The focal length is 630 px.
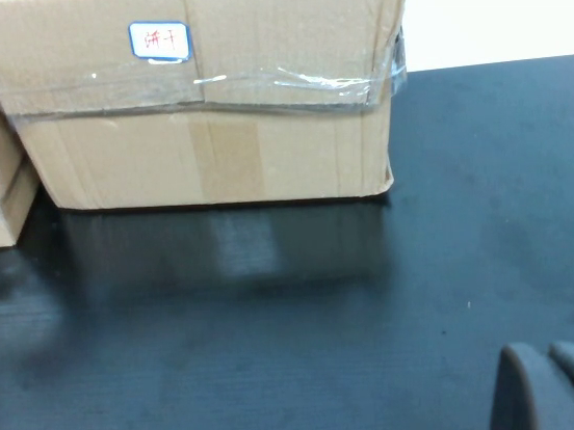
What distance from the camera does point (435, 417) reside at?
1.246ft

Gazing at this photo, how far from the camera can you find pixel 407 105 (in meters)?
0.630

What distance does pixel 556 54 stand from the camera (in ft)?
2.235

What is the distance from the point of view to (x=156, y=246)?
1.650 ft

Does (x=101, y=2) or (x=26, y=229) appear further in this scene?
(x=26, y=229)

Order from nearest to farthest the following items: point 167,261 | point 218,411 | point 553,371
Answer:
point 553,371 → point 218,411 → point 167,261

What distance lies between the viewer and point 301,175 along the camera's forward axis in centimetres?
51.3

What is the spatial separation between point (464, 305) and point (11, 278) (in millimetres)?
337

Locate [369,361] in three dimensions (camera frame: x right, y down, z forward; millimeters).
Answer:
(54, 96, 412)

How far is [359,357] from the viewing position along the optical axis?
0.415 m

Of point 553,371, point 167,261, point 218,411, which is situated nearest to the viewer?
point 553,371

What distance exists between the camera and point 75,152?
1.646 ft

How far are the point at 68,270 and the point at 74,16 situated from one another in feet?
0.624

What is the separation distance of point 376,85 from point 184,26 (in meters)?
0.136

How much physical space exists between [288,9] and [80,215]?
0.256 meters

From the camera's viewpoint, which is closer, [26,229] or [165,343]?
[165,343]

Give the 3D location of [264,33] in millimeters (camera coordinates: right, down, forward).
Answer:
(-15, -119, 416)

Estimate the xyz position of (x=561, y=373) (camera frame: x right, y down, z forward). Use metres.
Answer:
(0.044, 0.026, 0.102)

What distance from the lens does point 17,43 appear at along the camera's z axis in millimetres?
428

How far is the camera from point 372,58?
42.7 centimetres

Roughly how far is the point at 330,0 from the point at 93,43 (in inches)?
6.29

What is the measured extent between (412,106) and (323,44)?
23.1 cm
